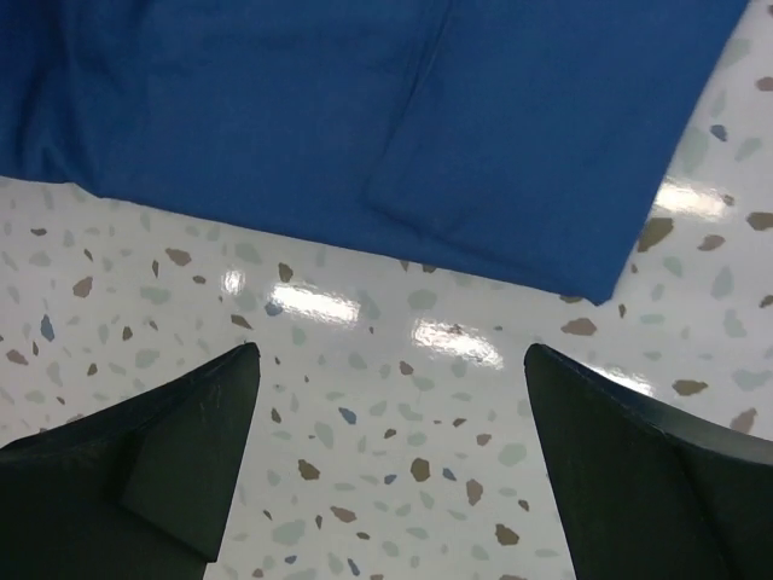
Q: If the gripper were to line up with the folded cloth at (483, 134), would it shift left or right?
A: right
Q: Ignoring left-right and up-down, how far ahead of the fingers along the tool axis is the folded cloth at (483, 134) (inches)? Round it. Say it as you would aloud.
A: six inches
